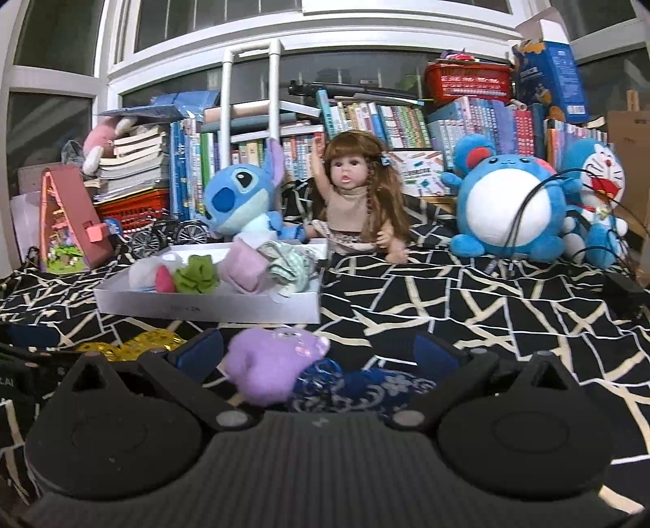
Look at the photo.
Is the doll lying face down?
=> No, it's sitting up.
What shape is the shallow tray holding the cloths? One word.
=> Rectangular
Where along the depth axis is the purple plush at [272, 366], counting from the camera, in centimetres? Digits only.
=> 19
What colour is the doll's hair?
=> Brown
